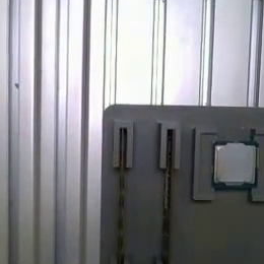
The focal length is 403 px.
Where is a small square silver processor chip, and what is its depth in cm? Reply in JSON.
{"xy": [235, 164], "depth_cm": 31.3}
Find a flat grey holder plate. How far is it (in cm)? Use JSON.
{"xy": [227, 249], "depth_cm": 33.1}
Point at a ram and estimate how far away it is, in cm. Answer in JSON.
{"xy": [166, 212], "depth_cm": 32.6}
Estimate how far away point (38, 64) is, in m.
0.329
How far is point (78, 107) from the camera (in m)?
0.331
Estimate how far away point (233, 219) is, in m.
0.328
